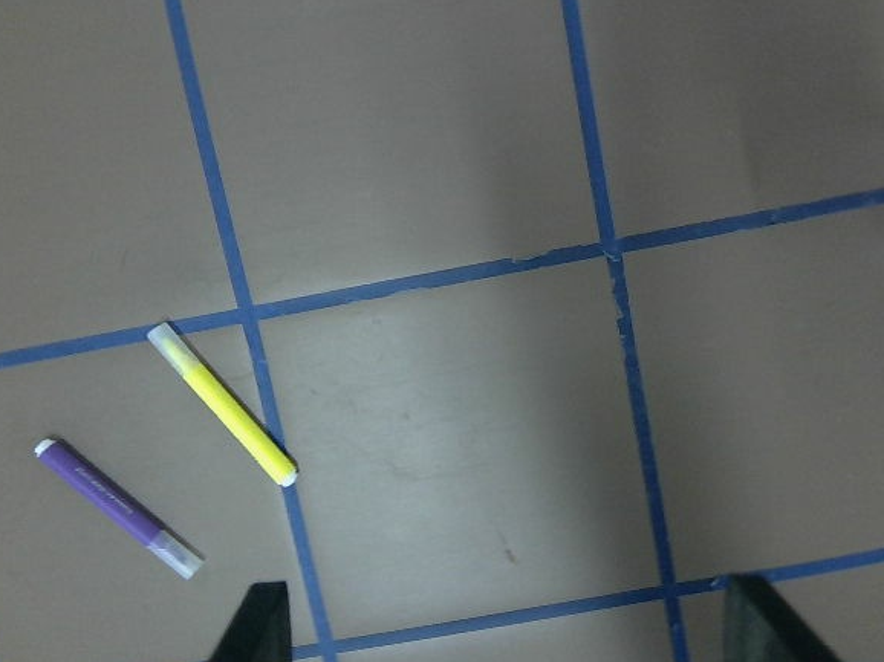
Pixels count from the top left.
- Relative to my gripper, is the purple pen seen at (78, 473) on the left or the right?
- Left.
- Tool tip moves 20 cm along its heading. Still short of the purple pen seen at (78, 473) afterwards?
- Yes.
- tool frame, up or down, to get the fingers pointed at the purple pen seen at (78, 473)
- Down.
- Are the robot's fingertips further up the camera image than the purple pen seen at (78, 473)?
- No.
